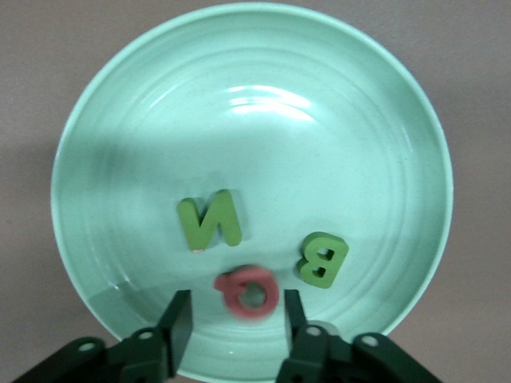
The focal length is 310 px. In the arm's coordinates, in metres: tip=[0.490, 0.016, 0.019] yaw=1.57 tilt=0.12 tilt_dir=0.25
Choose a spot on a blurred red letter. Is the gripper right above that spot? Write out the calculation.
Blurred red letter: pixel (249, 291)
Going straight down, the gripper lands at: (237, 293)
Offset right in the picture ≈ 0.007 m
Offset up in the picture ≈ -0.002 m
Picture right, in the arm's axes = (cos(yaw), sin(yaw)) = (cos(1.57), sin(1.57)) = (0.001, 1.000)
Picture up, in the arm's axes = (-sin(yaw), cos(yaw)) = (-1.000, 0.001)
Move = offset right · picture right + offset up · picture up = 0.007 · (0.001, 1.000) + (-0.002) · (-1.000, 0.001) = (0.002, 0.007) m
Goal = tip + move = (0.490, 0.016) + (0.002, 0.007) = (0.492, 0.023) m
Length of the move = √(0.002² + 0.007²) = 0.007 m
Lined up (within 0.02 m)? 0.007 < 0.02, so yes
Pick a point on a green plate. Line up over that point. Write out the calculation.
Green plate: pixel (383, 120)
Going straight down, the gripper lands at: (237, 293)
Offset right in the picture ≈ 0.077 m
Offset up in the picture ≈ 0.095 m
Picture right, in the arm's axes = (cos(yaw), sin(yaw)) = (cos(1.57), sin(1.57)) = (0.001, 1.000)
Picture up, in the arm's axes = (-sin(yaw), cos(yaw)) = (-1.000, 0.001)
Move = offset right · picture right + offset up · picture up = 0.077 · (0.001, 1.000) + 0.095 · (-1.000, 0.001) = (-0.095, 0.077) m
Goal = tip + move = (0.490, 0.016) + (-0.095, 0.077) = (0.395, 0.093) m
Length of the move = √((-0.095)² + 0.077²) = 0.122 m
Already lined up (within 0.02 m)? 0.122 ≥ 0.02, so no
